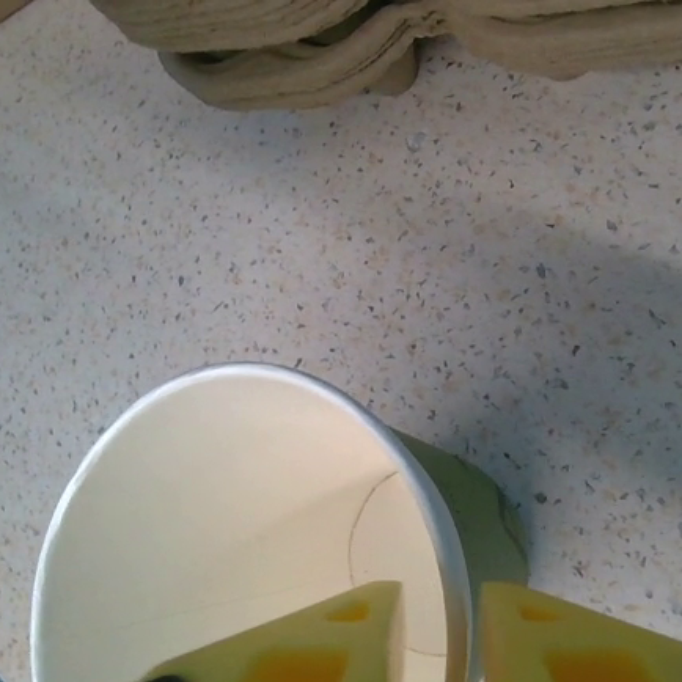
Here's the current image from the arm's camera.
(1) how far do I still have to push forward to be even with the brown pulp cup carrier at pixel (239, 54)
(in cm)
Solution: 15.0
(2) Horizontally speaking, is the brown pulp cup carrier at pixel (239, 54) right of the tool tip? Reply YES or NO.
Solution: NO
